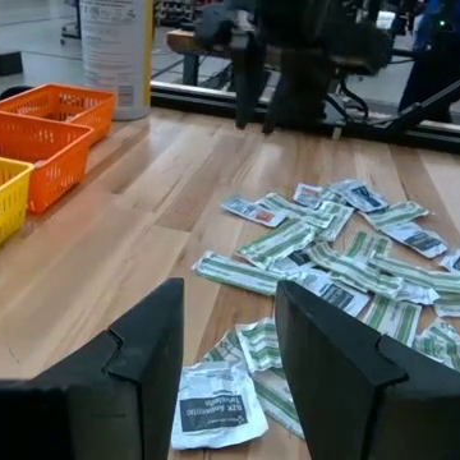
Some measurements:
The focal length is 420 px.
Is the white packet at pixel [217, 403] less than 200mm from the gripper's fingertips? Yes.
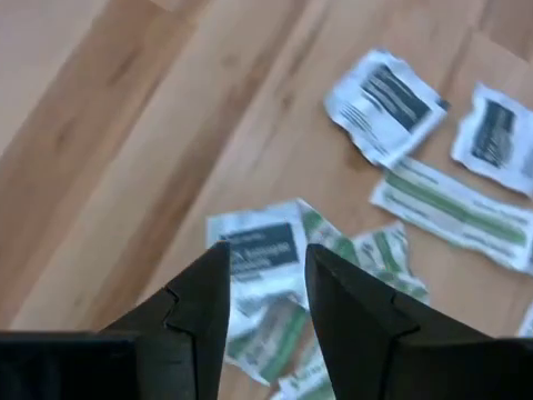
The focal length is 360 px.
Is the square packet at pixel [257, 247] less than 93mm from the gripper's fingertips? Yes.
